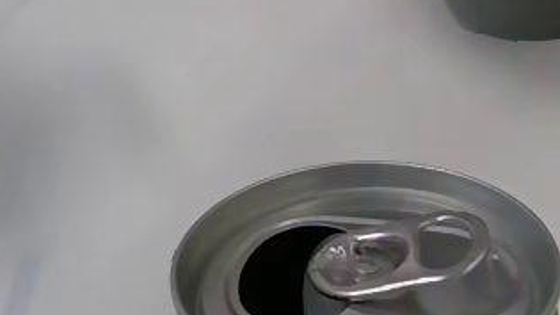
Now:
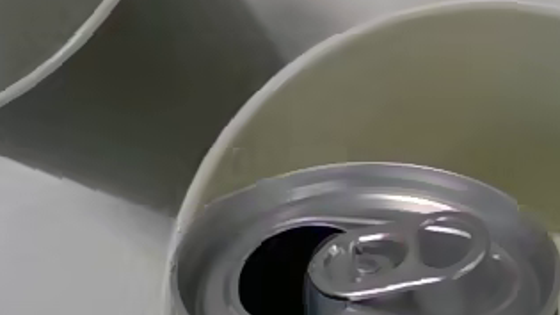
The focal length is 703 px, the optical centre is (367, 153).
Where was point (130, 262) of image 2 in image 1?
[450, 90]
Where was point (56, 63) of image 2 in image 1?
out of view
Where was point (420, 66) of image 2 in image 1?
out of view
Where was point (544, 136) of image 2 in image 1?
out of view
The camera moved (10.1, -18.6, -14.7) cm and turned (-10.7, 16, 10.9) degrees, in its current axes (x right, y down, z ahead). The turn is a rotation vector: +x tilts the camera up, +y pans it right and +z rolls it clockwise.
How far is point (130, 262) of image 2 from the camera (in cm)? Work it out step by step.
Match in image 1: (450, 90)
Lens distortion: small
Corrected for the turn = (450, 90) rotated by (10.7, -16, -10.9) degrees = (225, -44)
Parallax in y = -44 − 262 = -306 px
Pixels from centre = -44 − 153 = -197 px
Depth = (focal length × move down − pixels from centre × move ahead) / parallax = (703 × (-18.6) − (-197) × (-14.7)) / (-306) = (-13075.8 − 2895.9) / (-306) = -15971.7 / (-306) = 52.2 cm
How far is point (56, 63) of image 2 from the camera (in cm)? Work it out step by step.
Match in image 1: out of view, so can't triangulate
Depth ≈ 30.7 cm
